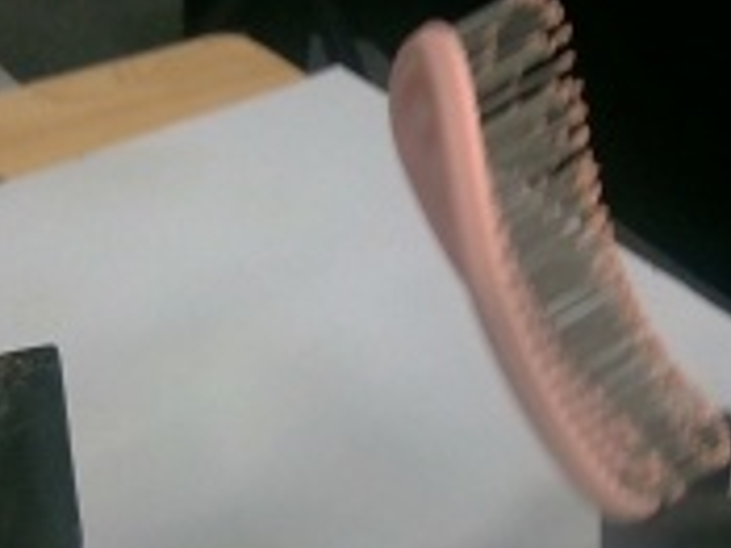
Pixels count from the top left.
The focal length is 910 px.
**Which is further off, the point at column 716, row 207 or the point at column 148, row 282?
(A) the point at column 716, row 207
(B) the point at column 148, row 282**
(A)

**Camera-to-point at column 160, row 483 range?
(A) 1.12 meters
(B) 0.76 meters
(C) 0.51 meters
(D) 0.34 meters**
(D)

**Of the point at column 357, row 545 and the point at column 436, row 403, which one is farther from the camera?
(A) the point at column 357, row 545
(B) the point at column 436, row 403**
(B)

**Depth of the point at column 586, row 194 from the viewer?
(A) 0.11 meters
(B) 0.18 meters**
(B)

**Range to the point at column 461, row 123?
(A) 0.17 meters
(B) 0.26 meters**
(A)

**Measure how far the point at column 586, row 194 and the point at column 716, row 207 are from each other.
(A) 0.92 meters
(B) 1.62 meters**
(A)

